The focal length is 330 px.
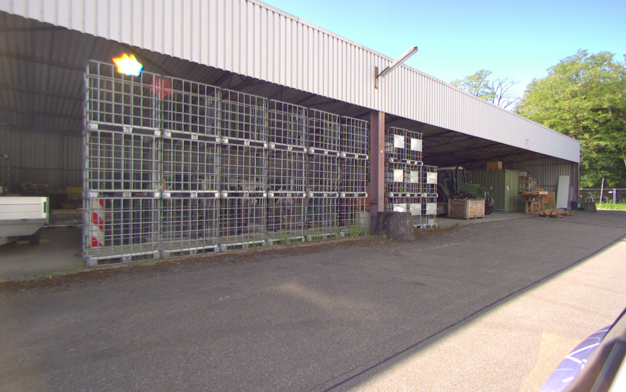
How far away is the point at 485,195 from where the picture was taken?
65.2 ft

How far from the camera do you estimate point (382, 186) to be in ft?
35.6

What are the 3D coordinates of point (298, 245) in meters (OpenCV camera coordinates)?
(-0.37, 1.19, 8.44)

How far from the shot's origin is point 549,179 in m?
29.8

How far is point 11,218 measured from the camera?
243 inches

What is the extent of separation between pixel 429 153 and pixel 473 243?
2307 centimetres

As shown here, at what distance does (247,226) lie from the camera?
917 centimetres

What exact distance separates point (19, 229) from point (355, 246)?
703cm

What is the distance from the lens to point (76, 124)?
16050mm

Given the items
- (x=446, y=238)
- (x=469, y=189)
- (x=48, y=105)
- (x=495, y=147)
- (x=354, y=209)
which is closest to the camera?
(x=446, y=238)

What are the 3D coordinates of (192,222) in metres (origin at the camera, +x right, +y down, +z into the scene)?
(-2.99, 0.62, 8.26)

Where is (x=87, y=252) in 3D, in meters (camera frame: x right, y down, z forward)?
(-4.32, 1.04, 6.34)

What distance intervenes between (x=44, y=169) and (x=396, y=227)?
1384 cm

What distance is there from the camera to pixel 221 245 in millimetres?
7250

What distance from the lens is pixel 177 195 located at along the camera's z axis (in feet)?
24.5

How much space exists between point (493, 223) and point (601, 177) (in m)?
29.8

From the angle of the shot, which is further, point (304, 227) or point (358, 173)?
point (358, 173)

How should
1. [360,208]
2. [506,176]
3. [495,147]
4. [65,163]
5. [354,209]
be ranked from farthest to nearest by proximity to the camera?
1. [495,147]
2. [506,176]
3. [65,163]
4. [360,208]
5. [354,209]

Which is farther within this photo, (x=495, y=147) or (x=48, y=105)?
(x=495, y=147)

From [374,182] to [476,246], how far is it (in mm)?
3652

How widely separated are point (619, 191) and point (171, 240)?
150ft

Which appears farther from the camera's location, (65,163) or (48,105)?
(65,163)

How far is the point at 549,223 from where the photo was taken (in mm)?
15114
